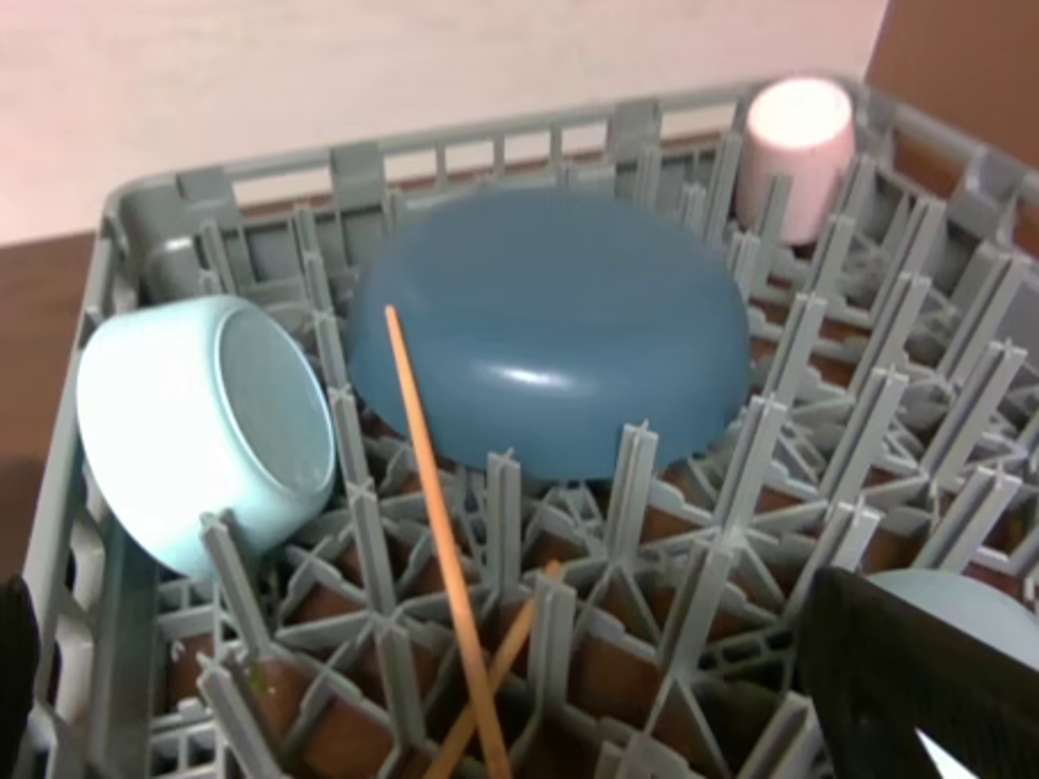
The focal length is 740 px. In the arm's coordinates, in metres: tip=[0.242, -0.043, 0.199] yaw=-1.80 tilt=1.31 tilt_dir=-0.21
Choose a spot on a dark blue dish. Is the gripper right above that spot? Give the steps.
Dark blue dish: pixel (565, 300)
Spot straight below the gripper: below the picture
Gap right in the picture ≈ 0.050 m
Gap up in the picture ≈ 0.211 m
Picture right, in the arm's axes = (cos(yaw), sin(yaw)) = (cos(-1.80), sin(-1.80)) = (-0.227, -0.974)
Picture up, in the arm's axes = (-sin(yaw), cos(yaw)) = (0.974, -0.227)
Move = gap right × picture right + gap up × picture up = 0.050 × (-0.227, -0.974) + 0.211 × (0.974, -0.227) = (0.194, -0.097) m
New position = tip + move = (0.242, -0.043) + (0.194, -0.097) = (0.436, -0.140) m
Distance to move = √(0.194² + (-0.097)²) = 0.217 m
Lined up (within 0.02 m)? 0.217 ≥ 0.02, so no
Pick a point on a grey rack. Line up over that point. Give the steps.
Grey rack: pixel (946, 432)
Spot straight below the gripper: below the picture
Gap right in the picture ≈ 0.229 m
Gap up in the picture ≈ 0.196 m
Picture right, in the arm's axes = (cos(yaw), sin(yaw)) = (cos(-1.80), sin(-1.80)) = (-0.227, -0.974)
Picture up, in the arm's axes = (-sin(yaw), cos(yaw)) = (0.974, -0.227)
Move = gap right × picture right + gap up × picture up = 0.229 × (-0.227, -0.974) + 0.196 × (0.974, -0.227) = (0.139, -0.268) m
New position = tip + move = (0.242, -0.043) + (0.139, -0.268) = (0.381, -0.311) m
Distance to move = √(0.139² + (-0.268)²) = 0.302 m
Lined up before the move (within 0.02 m)? 0.302 ≥ 0.02, so no
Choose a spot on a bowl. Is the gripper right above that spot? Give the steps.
Bowl: pixel (199, 398)
Spot straight below the gripper: below the picture
Gap right in the picture ≈ -0.088 m
Gap up in the picture ≈ 0.143 m
Picture right, in the arm's axes = (cos(yaw), sin(yaw)) = (cos(-1.80), sin(-1.80)) = (-0.227, -0.974)
Picture up, in the arm's axes = (-sin(yaw), cos(yaw)) = (0.974, -0.227)
Move = gap right × picture right + gap up × picture up = -0.088 × (-0.227, -0.974) + 0.143 × (0.974, -0.227) = (0.159, 0.053) m
New position = tip + move = (0.242, -0.043) + (0.159, 0.053) = (0.401, 0.010) m
Distance to move = √(0.159² + 0.053²) = 0.168 m
Lined up (within 0.02 m)? 0.168 ≥ 0.02, so no
